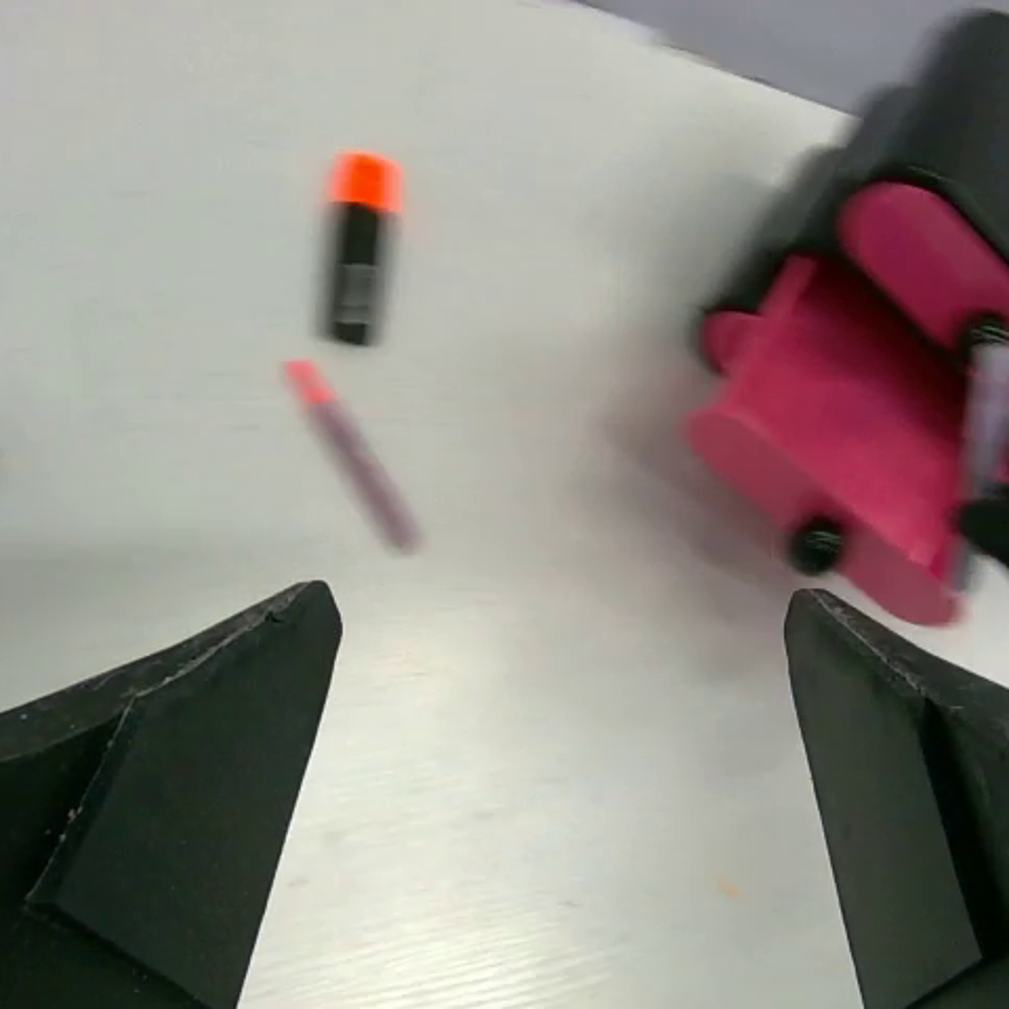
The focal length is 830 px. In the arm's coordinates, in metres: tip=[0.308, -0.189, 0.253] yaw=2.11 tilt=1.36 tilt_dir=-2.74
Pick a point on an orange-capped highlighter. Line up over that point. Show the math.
Orange-capped highlighter: at (360, 246)
Spot straight below the gripper: (278, 764)
Gap right in the image ≈ -0.005 m (as if seen from straight overhead; perspective puts the point's pixel right of the landing spot)
Gap up in the image ≈ 0.243 m
Image right, in the arm's axes = (cos(yaw), sin(yaw)) = (cos(2.11), sin(2.11)) = (-0.513, 0.858)
Image up, in the arm's axes = (-sin(yaw), cos(yaw)) = (-0.858, -0.513)
Move = gap right × image right + gap up × image up = -0.005 × (-0.513, 0.858) + 0.243 × (-0.858, -0.513) = (-0.206, -0.129) m
New position = tip + move = (0.308, -0.189) + (-0.206, -0.129) = (0.102, -0.318) m
Distance to move = √((-0.206)² + (-0.129)²) = 0.243 m
Lined up before moving (within 0.02 m)? 0.243 ≥ 0.02, so no
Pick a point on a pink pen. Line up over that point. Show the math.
Pink pen: at (352, 452)
Spot straight below the gripper: (278, 764)
Gap right in the image ≈ 0.011 m
Gap up in the image ≈ 0.143 m
Image right, in the arm's axes = (cos(yaw), sin(yaw)) = (cos(2.11), sin(2.11)) = (-0.513, 0.858)
Image up, in the arm's axes = (-sin(yaw), cos(yaw)) = (-0.858, -0.513)
Move = gap right × image right + gap up × image up = 0.011 × (-0.513, 0.858) + 0.143 × (-0.858, -0.513) = (-0.128, -0.064) m
New position = tip + move = (0.308, -0.189) + (-0.128, -0.064) = (0.180, -0.253) m
Distance to move = √((-0.128)² + (-0.064)²) = 0.143 m
Lined up before moving (within 0.02 m)? 0.143 ≥ 0.02, so no
